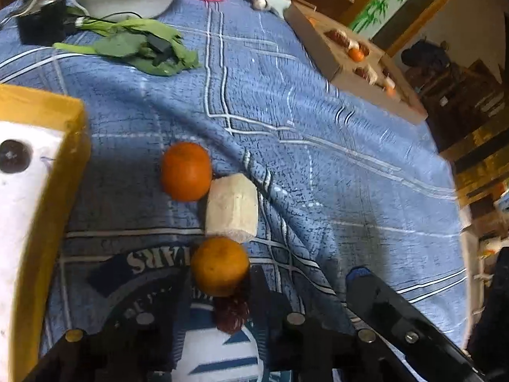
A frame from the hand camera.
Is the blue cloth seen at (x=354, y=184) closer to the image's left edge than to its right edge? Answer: no
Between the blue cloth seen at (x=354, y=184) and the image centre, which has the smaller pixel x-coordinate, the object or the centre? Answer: the centre
